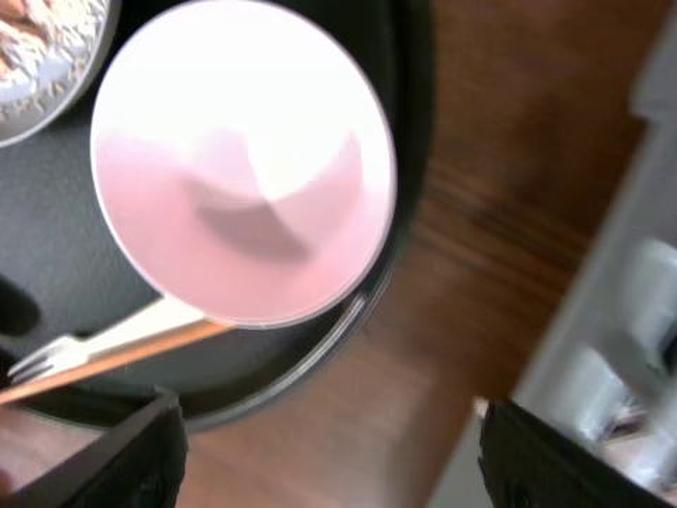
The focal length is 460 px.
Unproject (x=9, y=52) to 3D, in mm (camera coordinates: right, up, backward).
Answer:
(-160, 98, -219)

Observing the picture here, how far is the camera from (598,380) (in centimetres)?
15.1

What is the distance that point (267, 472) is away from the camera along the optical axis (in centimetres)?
27.6

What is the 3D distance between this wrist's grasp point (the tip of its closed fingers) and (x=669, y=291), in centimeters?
11.0

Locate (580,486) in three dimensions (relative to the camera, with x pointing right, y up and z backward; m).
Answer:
(0.032, -0.031, -0.061)

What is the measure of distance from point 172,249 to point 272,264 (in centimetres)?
4.5

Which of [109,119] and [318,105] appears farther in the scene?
[318,105]

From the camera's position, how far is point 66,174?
0.784 ft

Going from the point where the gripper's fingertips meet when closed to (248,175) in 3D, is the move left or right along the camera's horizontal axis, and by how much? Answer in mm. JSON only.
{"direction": "left", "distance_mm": 42}

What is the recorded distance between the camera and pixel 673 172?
0.141m

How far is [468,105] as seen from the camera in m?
0.193

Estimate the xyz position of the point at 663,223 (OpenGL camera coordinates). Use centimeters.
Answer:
(9.8, 0.9, -13.7)

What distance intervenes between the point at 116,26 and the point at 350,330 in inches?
7.02

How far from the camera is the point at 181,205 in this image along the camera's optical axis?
0.213 metres

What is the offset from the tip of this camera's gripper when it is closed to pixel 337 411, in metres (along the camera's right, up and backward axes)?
(0.001, -0.052, -0.157)

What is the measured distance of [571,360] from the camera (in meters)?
0.163

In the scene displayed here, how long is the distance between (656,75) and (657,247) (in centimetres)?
7.8

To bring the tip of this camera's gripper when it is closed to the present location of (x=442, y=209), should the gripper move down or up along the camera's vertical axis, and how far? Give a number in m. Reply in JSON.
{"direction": "up", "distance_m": 0.055}

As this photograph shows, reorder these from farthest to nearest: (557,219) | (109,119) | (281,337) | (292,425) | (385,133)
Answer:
(292,425) → (281,337) → (557,219) → (109,119) → (385,133)

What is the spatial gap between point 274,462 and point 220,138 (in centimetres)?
18.8

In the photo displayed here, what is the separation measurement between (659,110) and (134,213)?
0.212 meters

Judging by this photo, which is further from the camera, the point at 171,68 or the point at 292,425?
the point at 292,425

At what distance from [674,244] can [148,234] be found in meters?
0.193

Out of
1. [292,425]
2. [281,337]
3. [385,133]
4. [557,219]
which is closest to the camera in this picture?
[385,133]

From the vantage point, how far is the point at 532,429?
77 mm

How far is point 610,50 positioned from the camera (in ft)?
0.579

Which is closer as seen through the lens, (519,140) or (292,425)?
(519,140)
